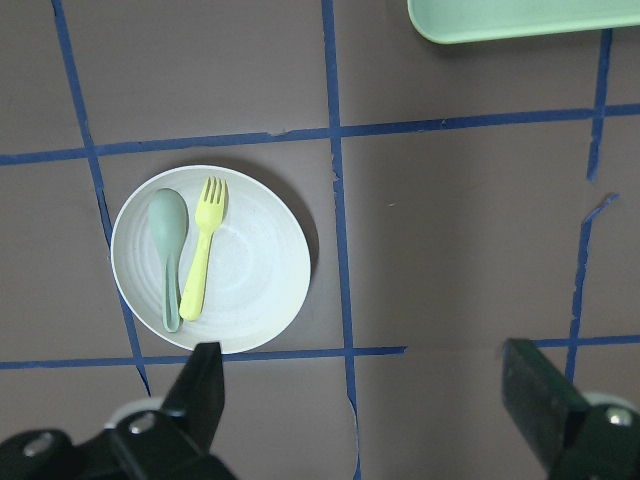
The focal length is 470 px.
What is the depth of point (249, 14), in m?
0.409
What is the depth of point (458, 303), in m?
0.486
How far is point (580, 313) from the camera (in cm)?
48.3
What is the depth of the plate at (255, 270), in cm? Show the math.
True size ~ 19.9 cm
Opposite edges: (110, 248), (310, 269)
Apparent size = sqrt((310 - 110)**2 + (269 - 248)**2) = 201 px
Distance from the camera = focal length * true size / apparent size = 470 * 19.9 / 201 = 46.5 cm
